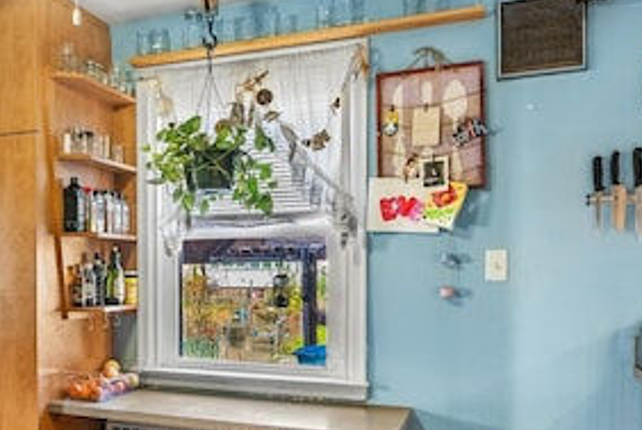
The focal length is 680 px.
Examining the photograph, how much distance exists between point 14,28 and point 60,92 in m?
0.33

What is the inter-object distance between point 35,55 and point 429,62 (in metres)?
1.67

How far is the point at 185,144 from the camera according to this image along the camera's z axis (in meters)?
3.04

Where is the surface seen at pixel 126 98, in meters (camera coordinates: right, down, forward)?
(-0.96, -0.57, 3.29)

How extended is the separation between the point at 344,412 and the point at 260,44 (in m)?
1.66

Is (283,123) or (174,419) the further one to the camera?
(283,123)

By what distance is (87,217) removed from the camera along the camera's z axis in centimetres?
296

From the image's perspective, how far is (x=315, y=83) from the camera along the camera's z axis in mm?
3192

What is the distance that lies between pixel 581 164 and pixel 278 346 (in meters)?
1.44

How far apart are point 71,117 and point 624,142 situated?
2269mm

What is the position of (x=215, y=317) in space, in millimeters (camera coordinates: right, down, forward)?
(-520, 496, 3250)

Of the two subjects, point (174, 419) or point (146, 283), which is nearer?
point (174, 419)

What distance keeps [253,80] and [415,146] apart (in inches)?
31.7

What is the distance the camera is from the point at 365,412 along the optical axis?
9.42 feet

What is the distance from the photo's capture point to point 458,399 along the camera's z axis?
296cm

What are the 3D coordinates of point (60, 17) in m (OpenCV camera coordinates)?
(-1.19, -0.90, 3.00)

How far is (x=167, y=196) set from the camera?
3.30 metres

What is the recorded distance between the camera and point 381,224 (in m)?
3.06

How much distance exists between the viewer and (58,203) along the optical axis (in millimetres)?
2910

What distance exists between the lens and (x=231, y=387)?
3156mm
